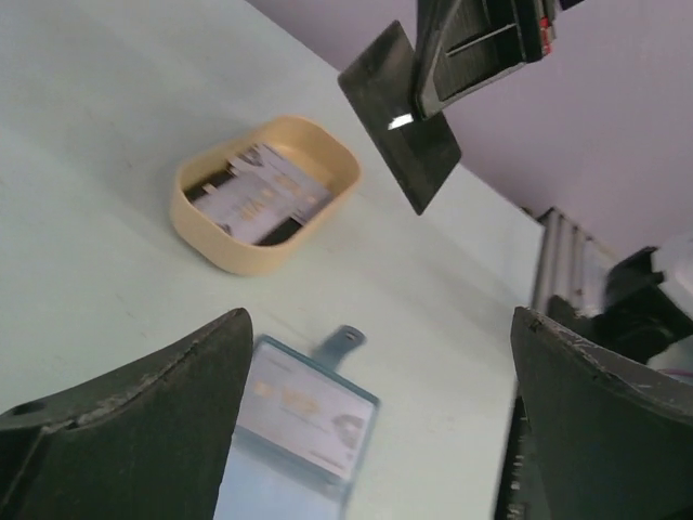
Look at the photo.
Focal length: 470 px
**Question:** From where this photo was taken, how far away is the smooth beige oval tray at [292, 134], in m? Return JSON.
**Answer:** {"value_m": 0.469}

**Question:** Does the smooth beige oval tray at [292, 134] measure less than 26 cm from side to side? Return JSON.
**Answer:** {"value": true}

